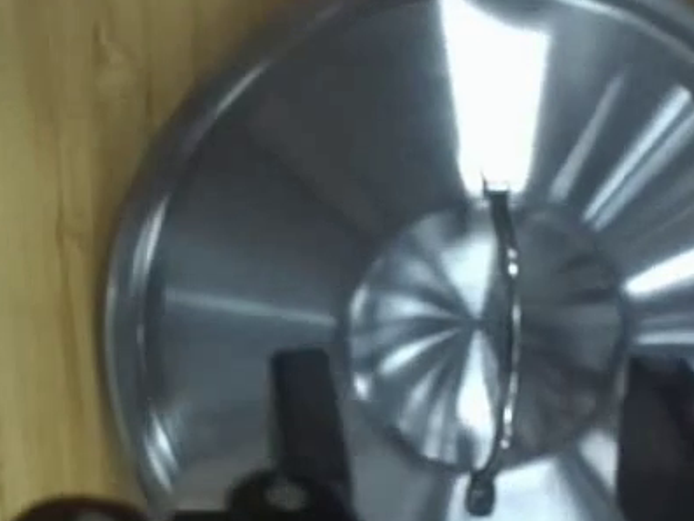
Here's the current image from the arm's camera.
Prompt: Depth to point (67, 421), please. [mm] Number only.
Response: 212

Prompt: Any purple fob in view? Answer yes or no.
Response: no

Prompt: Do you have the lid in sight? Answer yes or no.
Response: yes

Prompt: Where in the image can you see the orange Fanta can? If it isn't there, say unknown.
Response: unknown

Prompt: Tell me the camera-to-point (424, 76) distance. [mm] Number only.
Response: 204

